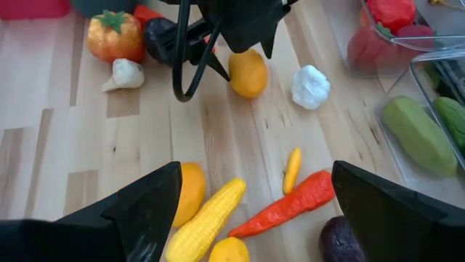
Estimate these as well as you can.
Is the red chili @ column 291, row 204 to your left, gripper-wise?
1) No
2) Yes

1

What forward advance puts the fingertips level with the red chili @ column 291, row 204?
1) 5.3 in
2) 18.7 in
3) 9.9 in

1

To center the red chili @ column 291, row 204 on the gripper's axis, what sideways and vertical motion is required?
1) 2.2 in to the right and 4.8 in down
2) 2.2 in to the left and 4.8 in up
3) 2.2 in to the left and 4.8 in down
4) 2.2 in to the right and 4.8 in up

1

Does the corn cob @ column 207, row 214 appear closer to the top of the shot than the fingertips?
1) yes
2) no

2

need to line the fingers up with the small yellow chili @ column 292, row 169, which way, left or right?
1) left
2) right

2

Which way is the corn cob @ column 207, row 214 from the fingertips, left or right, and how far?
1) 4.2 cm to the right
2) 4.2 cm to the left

2

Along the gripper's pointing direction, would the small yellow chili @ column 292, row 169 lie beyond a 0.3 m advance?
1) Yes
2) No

2

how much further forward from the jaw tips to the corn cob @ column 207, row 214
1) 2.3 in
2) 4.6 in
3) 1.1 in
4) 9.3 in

2

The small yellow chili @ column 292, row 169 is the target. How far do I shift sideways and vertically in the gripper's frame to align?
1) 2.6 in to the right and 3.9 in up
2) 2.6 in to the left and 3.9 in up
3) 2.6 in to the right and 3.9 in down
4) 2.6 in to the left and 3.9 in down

3

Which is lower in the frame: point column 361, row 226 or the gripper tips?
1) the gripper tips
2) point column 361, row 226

2

